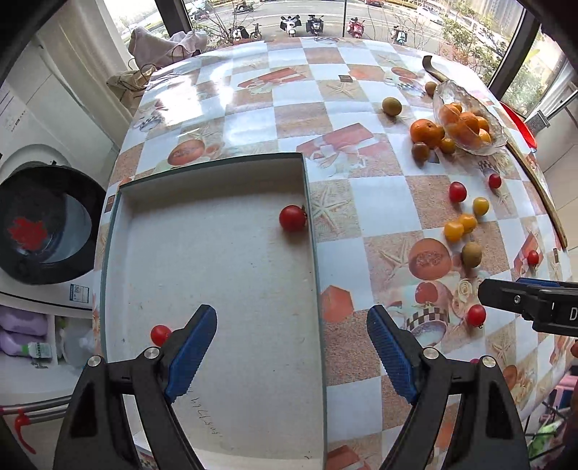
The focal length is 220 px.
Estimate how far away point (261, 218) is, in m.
0.20
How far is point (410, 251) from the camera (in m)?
0.19
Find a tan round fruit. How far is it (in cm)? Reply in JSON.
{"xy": [390, 105], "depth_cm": 22.4}
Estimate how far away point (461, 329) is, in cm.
16.4
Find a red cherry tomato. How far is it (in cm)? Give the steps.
Pixel: (292, 217)
Endpoints: (292, 205), (292, 231)
Span in the image = 231 - 205 = 26 px
Actual span: about 2.2 cm
Distance = focal length * actual span / span in the image = 220 * 2.2 / 26 = 18.6 cm
